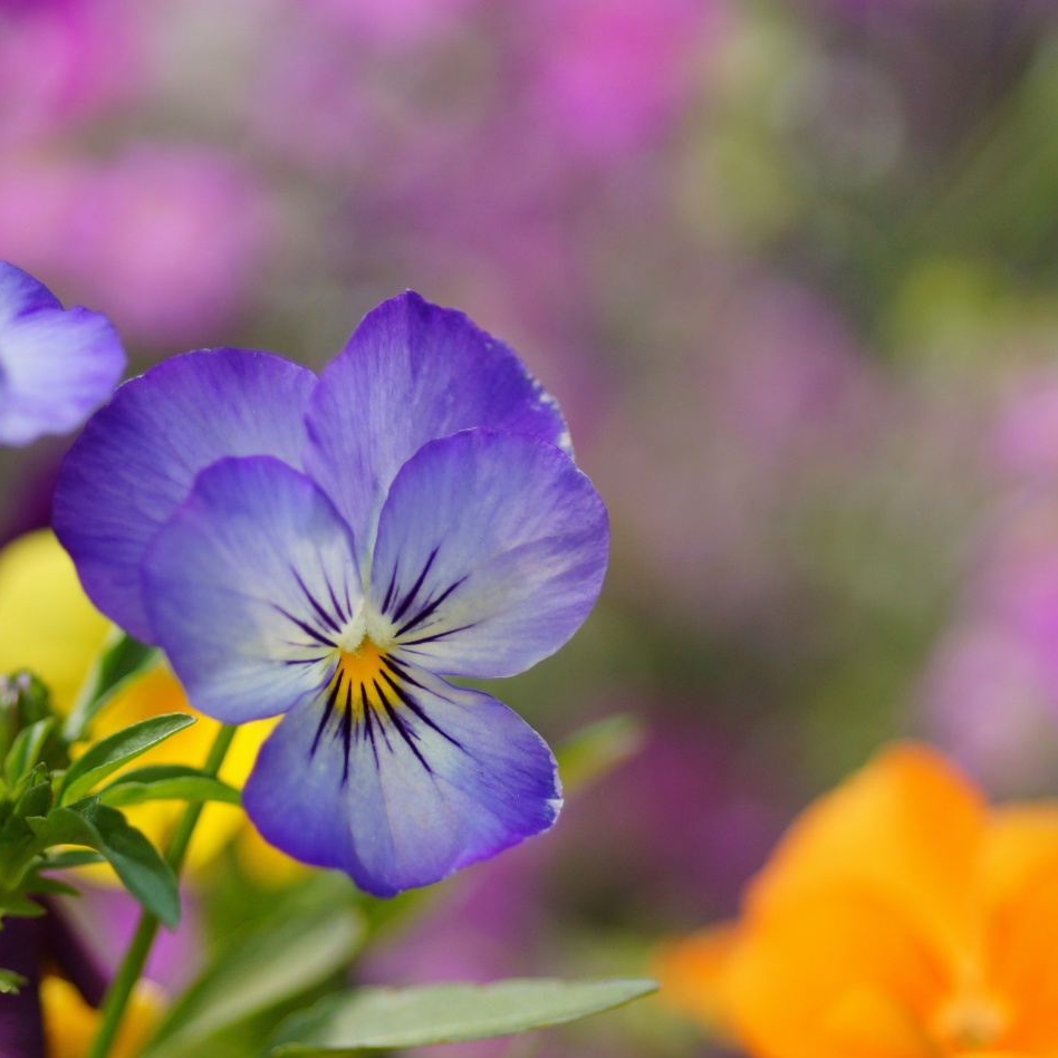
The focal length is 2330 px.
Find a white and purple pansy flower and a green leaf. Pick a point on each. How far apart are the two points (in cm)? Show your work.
White and purple pansy flower: at (348, 575), depth ≈ 17.2 cm
Green leaf: at (440, 1016), depth ≈ 18.3 cm
Gap across the image ≈ 3.5 cm
Depth gap = 18.3 − 17.2 = 1.1 cm
Straight-line distance = √(gap across the image² + depth gap²) = √(3.5² + 1.1²) = 3.7 cm
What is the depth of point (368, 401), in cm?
17.0
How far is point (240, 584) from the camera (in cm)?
16.4
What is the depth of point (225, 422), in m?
0.168
